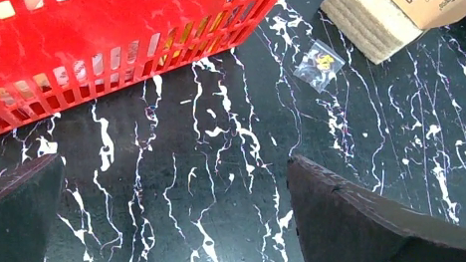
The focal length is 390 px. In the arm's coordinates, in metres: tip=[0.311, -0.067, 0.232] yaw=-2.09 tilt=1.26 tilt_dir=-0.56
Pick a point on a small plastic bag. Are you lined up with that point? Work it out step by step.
Small plastic bag: pixel (321, 64)
Going straight down, the gripper lands at: (147, 227)
Offset right in the picture ≈ 0.183 m
Offset up in the picture ≈ 0.175 m
Picture right, in the arm's axes = (cos(yaw), sin(yaw)) = (cos(-2.09), sin(-2.09)) = (-0.496, -0.868)
Picture up, in the arm's axes = (-sin(yaw), cos(yaw)) = (0.868, -0.496)
Move = offset right × picture right + offset up × picture up = 0.183 × (-0.496, -0.868) + 0.175 × (0.868, -0.496) = (0.061, -0.246) m
New position = tip + move = (0.311, -0.067) + (0.061, -0.246) = (0.372, -0.313) m
Distance to move = √(0.061² + (-0.246)²) = 0.253 m
Lined up (within 0.02 m)? 0.253 ≥ 0.02, so no
